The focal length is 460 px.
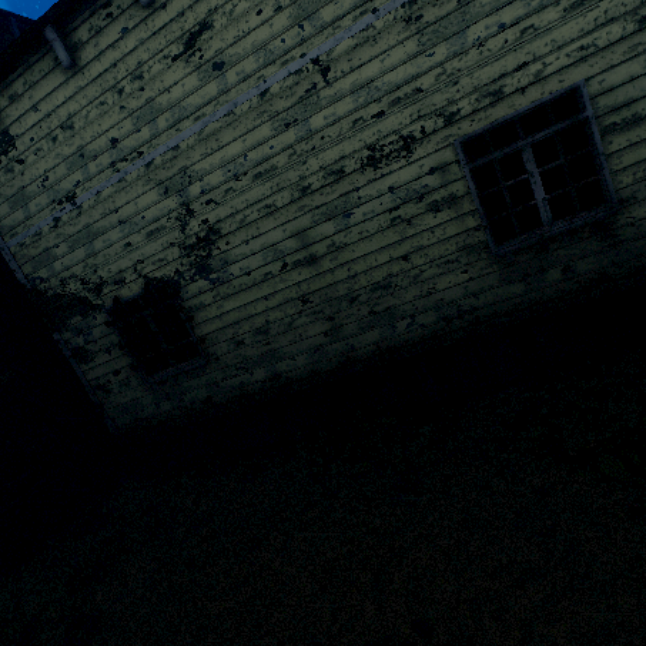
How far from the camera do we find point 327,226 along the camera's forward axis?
6439 mm

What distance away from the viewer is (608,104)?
5405 millimetres

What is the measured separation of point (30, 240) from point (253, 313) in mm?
4111

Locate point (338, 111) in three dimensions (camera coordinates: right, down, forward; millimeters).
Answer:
(180, -2692, 5934)

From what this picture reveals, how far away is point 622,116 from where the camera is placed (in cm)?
542

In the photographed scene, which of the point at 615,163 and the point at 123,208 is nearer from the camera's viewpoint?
the point at 615,163

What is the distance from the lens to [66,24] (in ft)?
20.3

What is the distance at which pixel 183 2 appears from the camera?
5.85 m

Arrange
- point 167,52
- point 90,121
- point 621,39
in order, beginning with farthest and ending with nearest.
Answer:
point 90,121
point 167,52
point 621,39

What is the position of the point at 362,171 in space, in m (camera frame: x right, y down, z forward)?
(0.50, -1.99, 6.12)

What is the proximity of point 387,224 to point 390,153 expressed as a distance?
0.89 metres

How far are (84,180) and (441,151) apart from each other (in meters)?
5.27

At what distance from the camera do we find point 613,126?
215 inches

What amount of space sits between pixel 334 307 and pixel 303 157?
2.12 meters

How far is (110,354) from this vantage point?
7932 millimetres

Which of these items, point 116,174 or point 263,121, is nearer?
point 263,121

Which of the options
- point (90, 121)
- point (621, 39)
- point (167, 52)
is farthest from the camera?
point (90, 121)

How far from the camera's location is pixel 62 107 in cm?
662

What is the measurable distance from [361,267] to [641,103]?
11.5ft

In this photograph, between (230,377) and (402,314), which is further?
(230,377)

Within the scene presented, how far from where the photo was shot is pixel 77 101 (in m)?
6.54

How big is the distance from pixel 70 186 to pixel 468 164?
588 cm

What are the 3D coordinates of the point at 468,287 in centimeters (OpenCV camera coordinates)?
(194, -49, 635)
